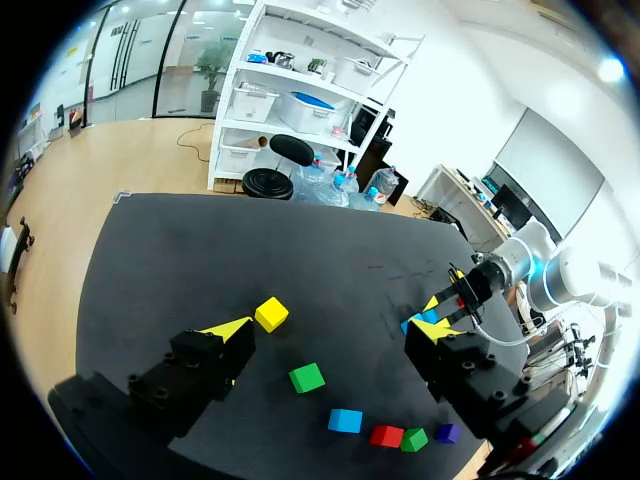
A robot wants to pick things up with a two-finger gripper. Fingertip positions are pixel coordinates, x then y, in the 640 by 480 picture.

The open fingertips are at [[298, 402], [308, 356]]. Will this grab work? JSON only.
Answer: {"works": true}

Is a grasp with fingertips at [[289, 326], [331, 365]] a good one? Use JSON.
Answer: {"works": false, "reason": "misses"}

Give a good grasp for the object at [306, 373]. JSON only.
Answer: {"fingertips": [[284, 386], [321, 372]]}

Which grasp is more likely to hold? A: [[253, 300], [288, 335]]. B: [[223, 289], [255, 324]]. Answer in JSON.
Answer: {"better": "A", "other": "finger_hits_object"}

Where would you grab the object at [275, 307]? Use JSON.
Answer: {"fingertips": [[256, 304], [283, 331]]}

